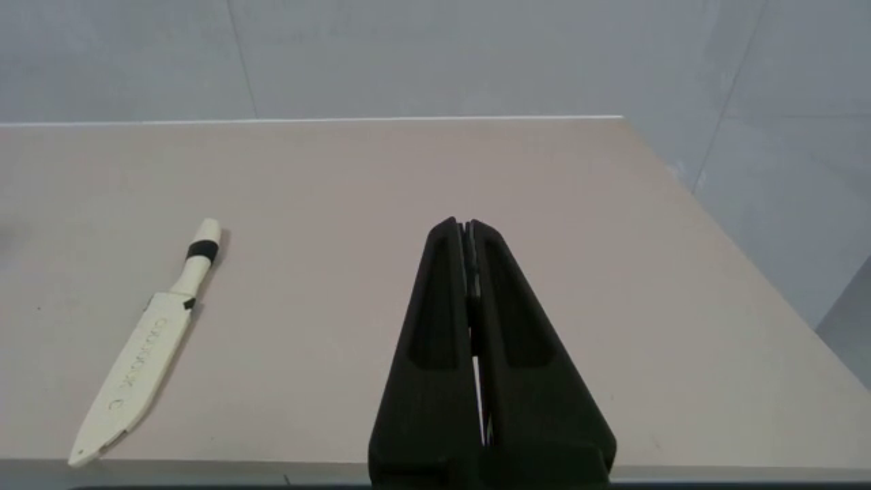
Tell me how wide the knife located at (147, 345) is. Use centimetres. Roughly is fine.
about 4 centimetres
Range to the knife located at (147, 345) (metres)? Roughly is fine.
about 0.33 metres
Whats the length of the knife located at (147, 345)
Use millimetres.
about 214 millimetres
